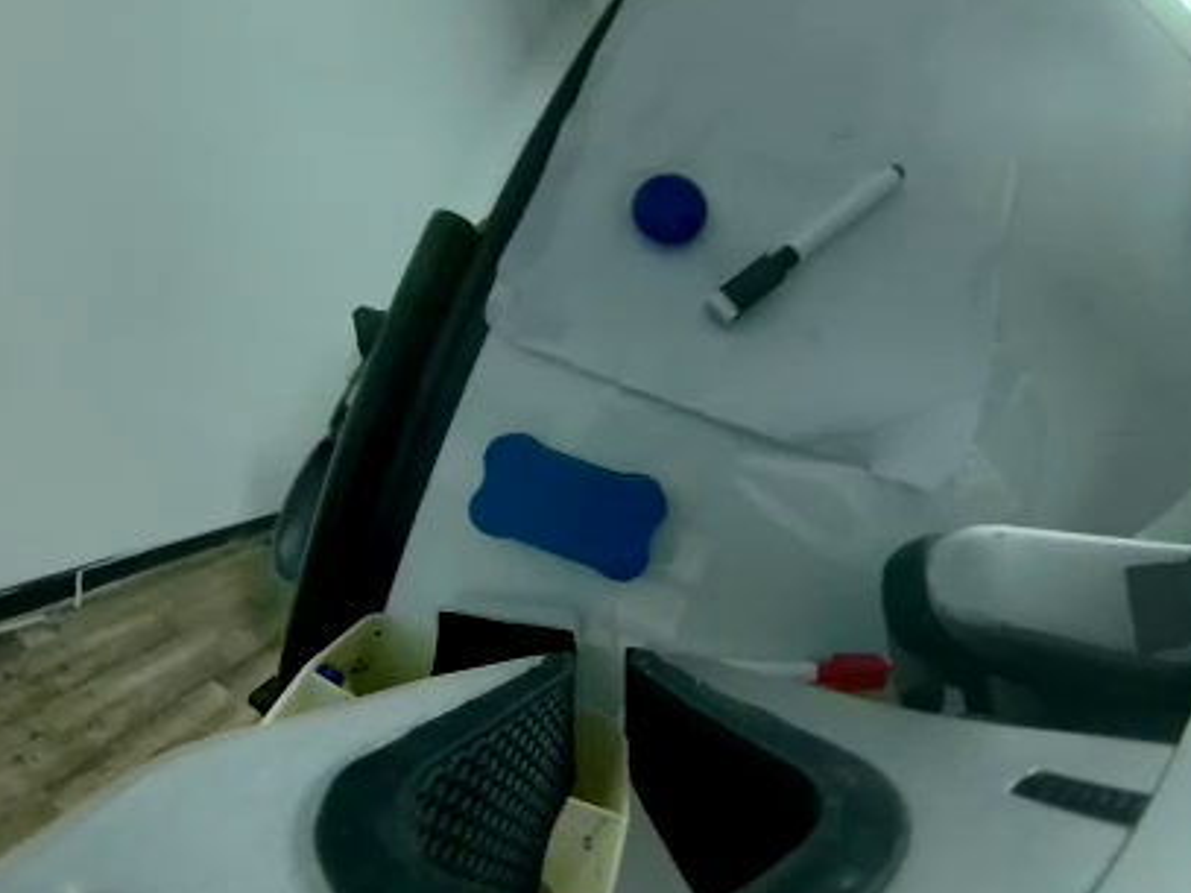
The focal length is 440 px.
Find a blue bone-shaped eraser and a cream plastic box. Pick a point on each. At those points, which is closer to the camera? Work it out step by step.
Blue bone-shaped eraser: at (569, 507), depth: about 16.3 cm
Cream plastic box: at (332, 671), depth: about 13.9 cm
Compare the depths: 13.9 < 16.3
Answer: cream plastic box
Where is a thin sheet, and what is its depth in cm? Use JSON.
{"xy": [814, 390], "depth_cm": 16.2}
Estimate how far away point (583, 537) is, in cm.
16.2
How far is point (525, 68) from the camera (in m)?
1.737
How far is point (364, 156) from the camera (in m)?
1.279
